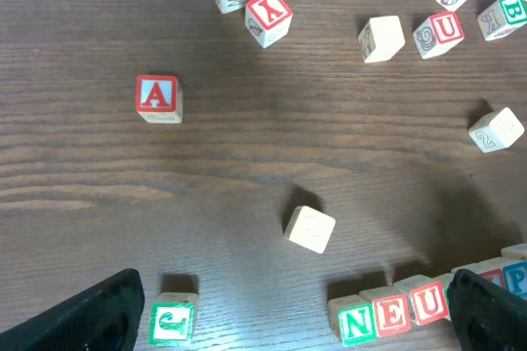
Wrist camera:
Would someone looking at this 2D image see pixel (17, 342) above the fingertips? No
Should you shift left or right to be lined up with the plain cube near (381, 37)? Right
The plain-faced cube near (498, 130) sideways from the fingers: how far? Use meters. 0.195 m right
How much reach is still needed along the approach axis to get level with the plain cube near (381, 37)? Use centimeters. Approximately 24.4 cm
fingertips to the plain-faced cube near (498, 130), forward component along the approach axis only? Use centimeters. Approximately 21.7 cm
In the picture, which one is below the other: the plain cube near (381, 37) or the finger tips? The finger tips
